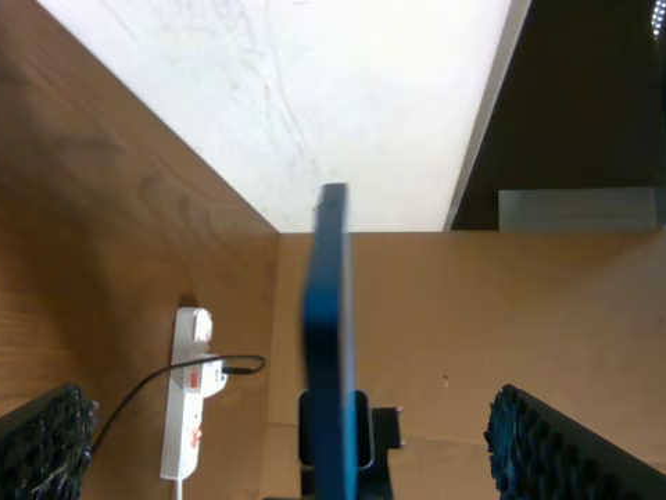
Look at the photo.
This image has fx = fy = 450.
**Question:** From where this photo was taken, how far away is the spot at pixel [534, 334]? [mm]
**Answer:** roughly 892mm

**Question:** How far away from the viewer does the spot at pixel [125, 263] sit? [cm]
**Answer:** roughly 45.8cm

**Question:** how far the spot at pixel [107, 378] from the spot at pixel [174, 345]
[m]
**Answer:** roughly 0.129m

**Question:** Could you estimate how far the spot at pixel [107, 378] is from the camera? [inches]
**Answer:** roughly 17.0in

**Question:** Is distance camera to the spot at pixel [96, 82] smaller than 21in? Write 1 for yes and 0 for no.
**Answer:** 1

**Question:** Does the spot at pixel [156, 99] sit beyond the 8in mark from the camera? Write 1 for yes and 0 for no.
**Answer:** 1

